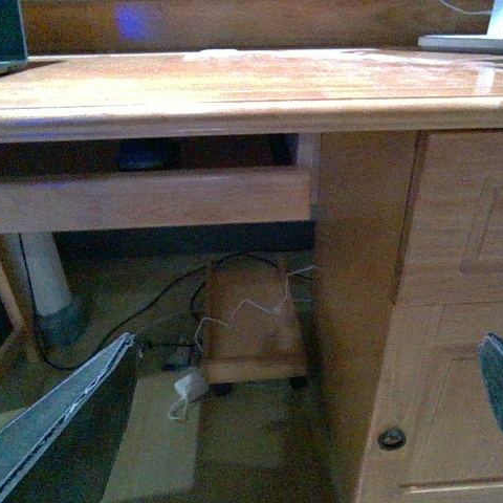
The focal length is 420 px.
Query: What's the fingertip-to-target distance if the target is the pull-out tray @ (125, 200)?
A: 11.8 in B: 5.8 in
Result: A: 11.8 in
